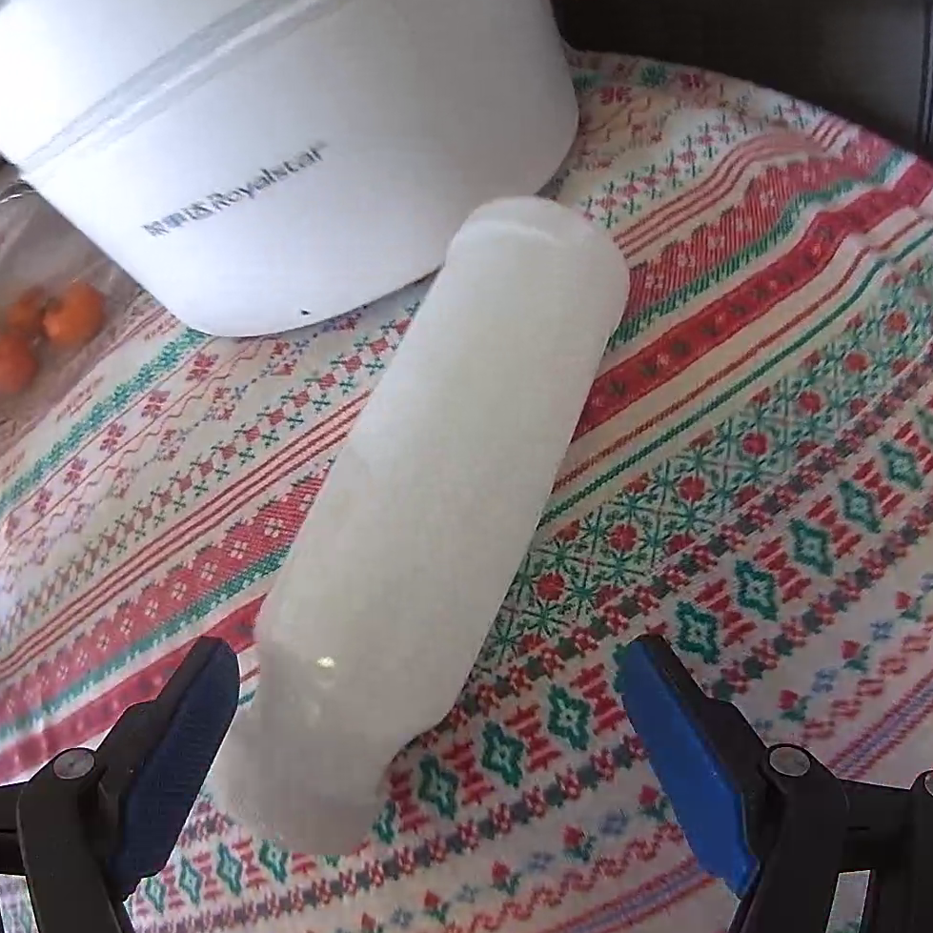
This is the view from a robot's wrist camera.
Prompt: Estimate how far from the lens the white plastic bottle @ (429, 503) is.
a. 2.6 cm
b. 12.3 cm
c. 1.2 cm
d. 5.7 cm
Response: b.

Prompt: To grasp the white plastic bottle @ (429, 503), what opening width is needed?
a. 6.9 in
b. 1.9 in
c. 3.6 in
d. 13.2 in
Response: b.

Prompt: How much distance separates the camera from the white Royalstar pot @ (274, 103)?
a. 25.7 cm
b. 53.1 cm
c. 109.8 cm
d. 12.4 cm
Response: d.

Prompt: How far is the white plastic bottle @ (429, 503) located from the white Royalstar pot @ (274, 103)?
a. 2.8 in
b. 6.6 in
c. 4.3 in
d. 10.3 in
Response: c.

